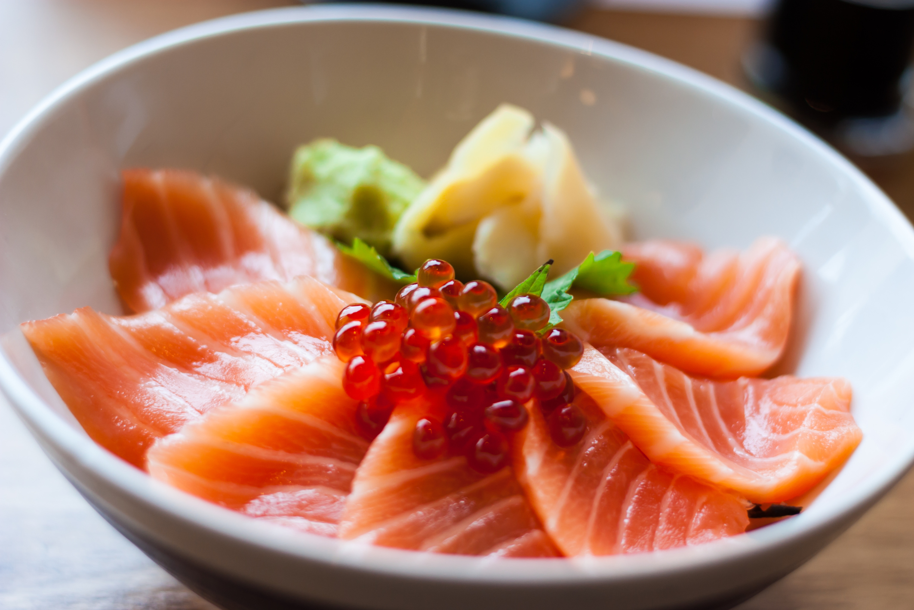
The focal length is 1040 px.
> Depth comparison between the salmon sashimi slice at pixel [180, 356] and the point at [602, 277]: which is farther?
point at [602, 277]
> Between the green herb garnish at pixel [580, 277] and the salmon roe cluster, which is further from where the shot was taken?
green herb garnish
> How far is the point at [586, 287] from where the picture was taken? In centimetres, please. Number only.
21.2
> Given the point at [656, 225] and the point at [113, 301], return the one farther from the camera.
point at [656, 225]
